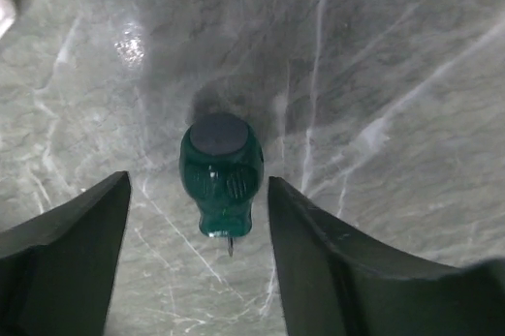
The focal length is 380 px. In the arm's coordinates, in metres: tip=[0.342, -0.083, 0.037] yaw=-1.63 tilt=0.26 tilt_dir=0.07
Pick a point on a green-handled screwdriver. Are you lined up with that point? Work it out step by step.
Green-handled screwdriver: pixel (220, 165)
Spot straight below the gripper: (198, 184)
Error right in the picture ≈ 0.008 m
Error up in the picture ≈ 0.014 m
Picture right, in the arm's axes = (cos(yaw), sin(yaw)) = (cos(-1.63), sin(-1.63)) = (-0.059, -0.998)
Picture up, in the arm's axes = (-sin(yaw), cos(yaw)) = (0.998, -0.059)
Move = error right * picture right + error up * picture up = 0.008 * (-0.059, -0.998) + 0.014 * (0.998, -0.059) = (0.013, -0.009) m
Target = tip + move = (0.342, -0.083) + (0.013, -0.009) = (0.355, -0.092) m
Length of the move = sqrt(0.013^2 + (-0.009)^2) = 0.016 m
Lined up (within 0.02 m)? 0.016 < 0.02, so yes
